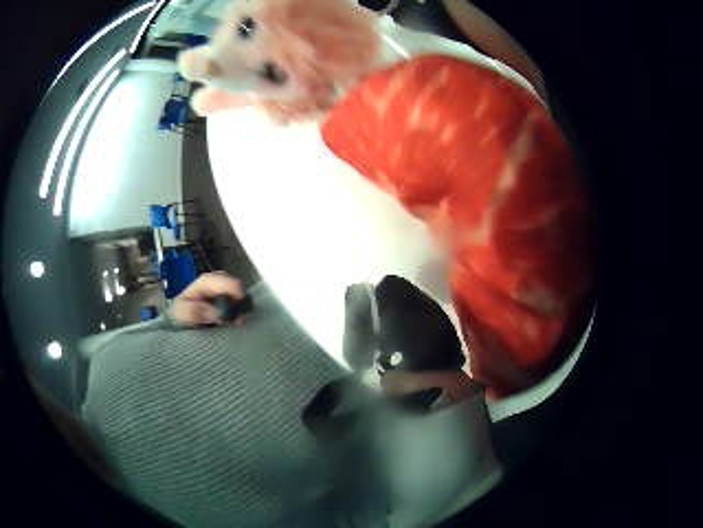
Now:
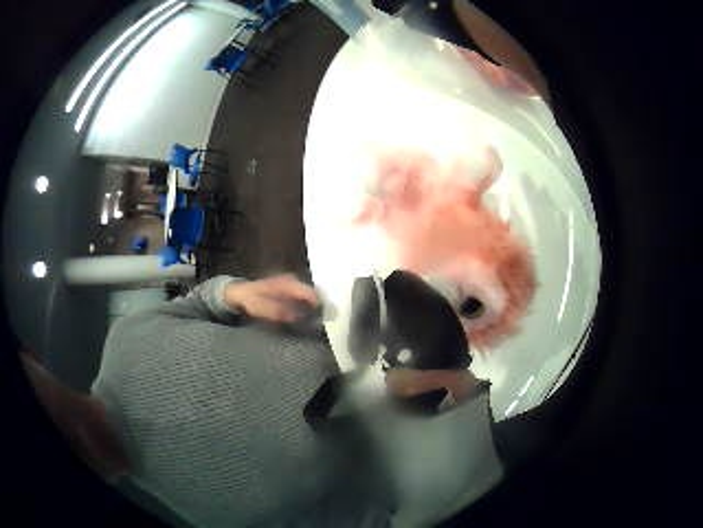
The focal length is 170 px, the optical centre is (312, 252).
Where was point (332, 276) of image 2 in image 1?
[234, 191]
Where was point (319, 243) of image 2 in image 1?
[222, 173]
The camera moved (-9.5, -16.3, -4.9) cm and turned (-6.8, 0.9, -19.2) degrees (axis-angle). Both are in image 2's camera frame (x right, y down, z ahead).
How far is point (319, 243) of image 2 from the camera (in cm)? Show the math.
In image 1: (222, 173)
Lens distortion: too large to triangulate
Estimated depth ≈ 24.7 cm
